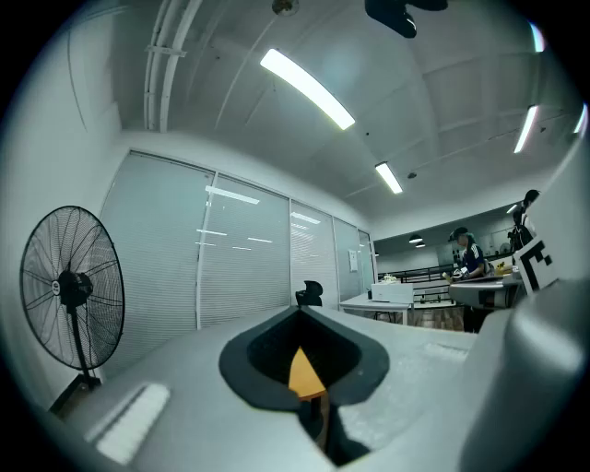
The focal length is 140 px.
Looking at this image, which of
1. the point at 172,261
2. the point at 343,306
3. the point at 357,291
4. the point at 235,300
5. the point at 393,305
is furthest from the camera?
the point at 357,291

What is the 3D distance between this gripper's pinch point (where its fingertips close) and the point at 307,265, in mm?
1915

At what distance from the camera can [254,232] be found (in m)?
1.584

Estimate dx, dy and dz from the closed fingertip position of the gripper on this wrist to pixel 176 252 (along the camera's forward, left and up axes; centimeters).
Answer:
(92.3, 109.8, -6.9)

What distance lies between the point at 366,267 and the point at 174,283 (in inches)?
146.56

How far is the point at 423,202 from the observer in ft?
9.185

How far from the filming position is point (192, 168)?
1234 mm

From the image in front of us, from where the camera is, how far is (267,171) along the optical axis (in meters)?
1.900

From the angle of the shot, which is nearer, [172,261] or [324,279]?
[172,261]

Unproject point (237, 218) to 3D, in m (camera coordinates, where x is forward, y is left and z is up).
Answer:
(1.482, 0.663, 0.221)

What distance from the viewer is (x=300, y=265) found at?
1.909 meters

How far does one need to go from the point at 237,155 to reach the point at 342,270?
257.5cm

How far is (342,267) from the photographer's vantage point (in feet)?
8.430

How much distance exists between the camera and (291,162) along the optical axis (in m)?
2.276

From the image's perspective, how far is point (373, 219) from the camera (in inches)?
154.00

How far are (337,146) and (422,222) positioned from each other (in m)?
2.802

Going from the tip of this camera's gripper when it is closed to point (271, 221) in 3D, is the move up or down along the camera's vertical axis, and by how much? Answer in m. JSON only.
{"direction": "up", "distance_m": 0.272}

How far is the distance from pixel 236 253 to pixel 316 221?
143.6 cm

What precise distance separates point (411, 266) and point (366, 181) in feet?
13.353

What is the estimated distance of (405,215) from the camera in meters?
3.182

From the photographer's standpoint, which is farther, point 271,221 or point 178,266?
point 271,221

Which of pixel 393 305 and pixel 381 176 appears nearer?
pixel 393 305

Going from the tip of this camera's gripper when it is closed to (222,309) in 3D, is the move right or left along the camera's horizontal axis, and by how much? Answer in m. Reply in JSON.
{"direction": "left", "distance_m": 0.727}

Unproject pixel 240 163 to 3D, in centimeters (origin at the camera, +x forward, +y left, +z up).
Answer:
(163.3, 74.3, 99.1)

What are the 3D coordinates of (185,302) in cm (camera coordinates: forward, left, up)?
(98.6, 99.0, -57.5)

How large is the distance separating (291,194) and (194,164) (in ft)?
4.554

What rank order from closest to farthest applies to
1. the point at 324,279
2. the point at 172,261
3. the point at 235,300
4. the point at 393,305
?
the point at 172,261 → the point at 235,300 → the point at 393,305 → the point at 324,279
